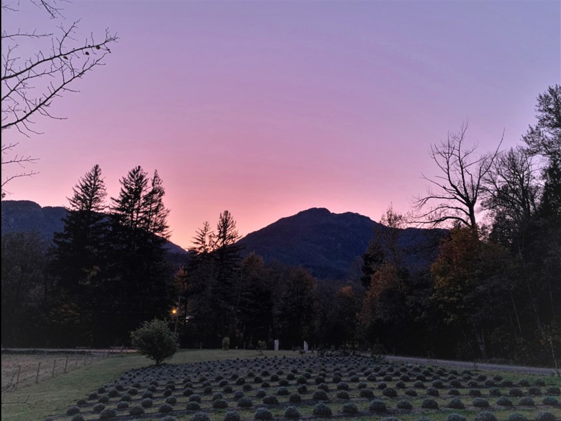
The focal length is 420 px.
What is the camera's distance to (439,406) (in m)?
11.5

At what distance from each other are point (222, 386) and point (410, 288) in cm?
2358

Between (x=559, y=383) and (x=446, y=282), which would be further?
(x=446, y=282)

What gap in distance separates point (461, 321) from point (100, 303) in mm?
34995

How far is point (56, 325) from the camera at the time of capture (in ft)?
137

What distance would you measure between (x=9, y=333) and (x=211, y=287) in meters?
19.8

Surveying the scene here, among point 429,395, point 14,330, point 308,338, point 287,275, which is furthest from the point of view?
point 287,275

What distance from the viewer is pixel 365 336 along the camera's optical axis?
3757 centimetres

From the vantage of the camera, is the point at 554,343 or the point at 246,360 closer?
the point at 554,343

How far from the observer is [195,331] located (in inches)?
1792

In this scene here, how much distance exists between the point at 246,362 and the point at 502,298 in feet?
52.9

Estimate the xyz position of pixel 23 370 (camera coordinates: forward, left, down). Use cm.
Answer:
(2694, 1652, 1029)

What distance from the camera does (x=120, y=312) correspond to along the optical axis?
44.1 meters

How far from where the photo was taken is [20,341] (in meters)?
41.3

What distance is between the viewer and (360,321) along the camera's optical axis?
4020 centimetres

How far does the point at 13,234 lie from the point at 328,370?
39.0 metres

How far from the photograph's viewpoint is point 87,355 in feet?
116

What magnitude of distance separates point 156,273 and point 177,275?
10.2m

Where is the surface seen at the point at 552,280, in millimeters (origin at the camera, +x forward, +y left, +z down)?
(21279, -13819, 3568)

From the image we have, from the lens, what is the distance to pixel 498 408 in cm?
1087

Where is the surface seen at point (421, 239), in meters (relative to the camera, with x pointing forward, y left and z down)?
(35.03, -11.83, 2.40)

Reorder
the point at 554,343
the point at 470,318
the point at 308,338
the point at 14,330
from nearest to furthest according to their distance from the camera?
the point at 554,343 → the point at 470,318 → the point at 14,330 → the point at 308,338

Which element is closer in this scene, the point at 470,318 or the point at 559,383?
the point at 559,383
